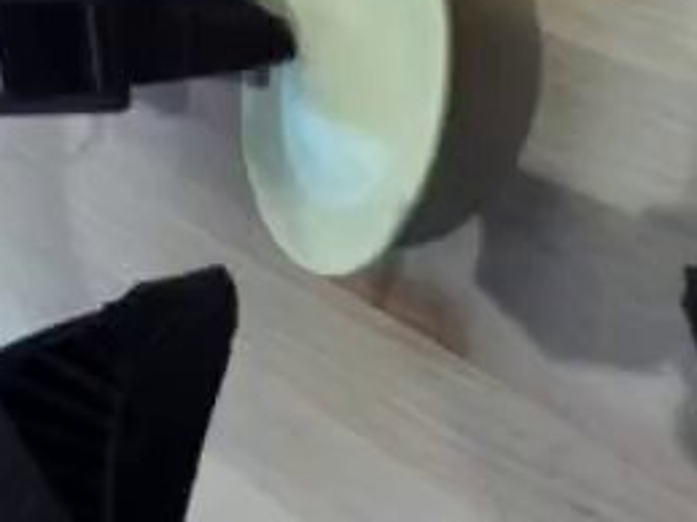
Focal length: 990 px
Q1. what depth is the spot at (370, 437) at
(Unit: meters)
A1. 0.342

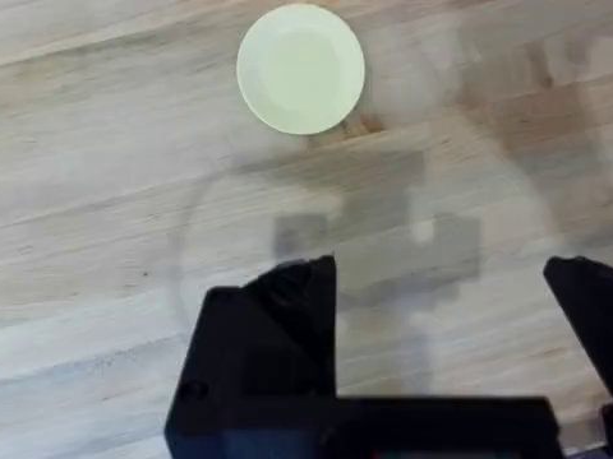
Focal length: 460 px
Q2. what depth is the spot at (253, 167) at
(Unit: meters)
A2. 0.436

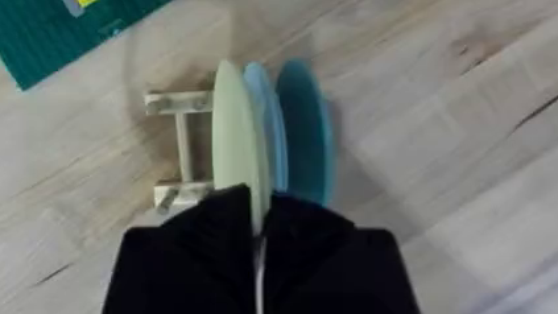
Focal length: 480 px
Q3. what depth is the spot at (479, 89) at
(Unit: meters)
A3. 0.386

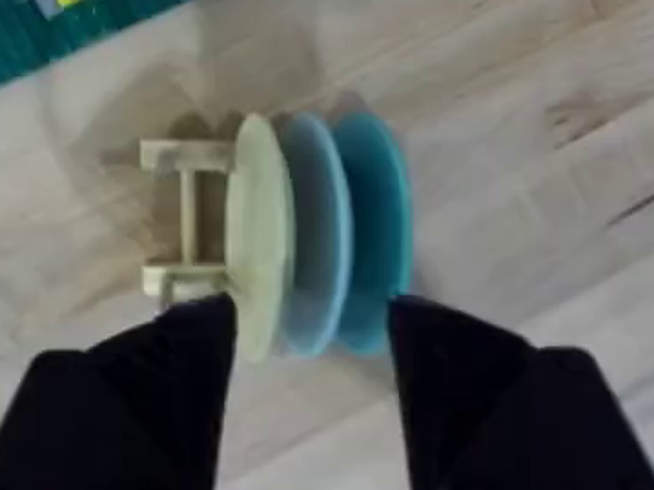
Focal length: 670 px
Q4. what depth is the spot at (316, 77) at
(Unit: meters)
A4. 0.364

